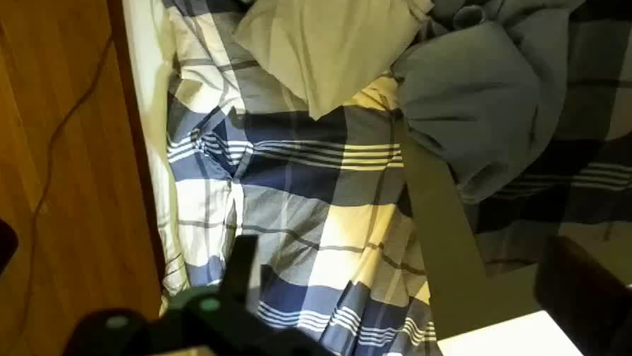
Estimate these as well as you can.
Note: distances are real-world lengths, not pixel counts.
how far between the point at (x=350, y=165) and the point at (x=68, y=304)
115.5 centimeters.
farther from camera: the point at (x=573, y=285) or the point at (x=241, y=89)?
The point at (x=241, y=89).
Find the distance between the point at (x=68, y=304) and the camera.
127.0 centimeters.
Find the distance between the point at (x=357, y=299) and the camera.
41.8 centimeters.
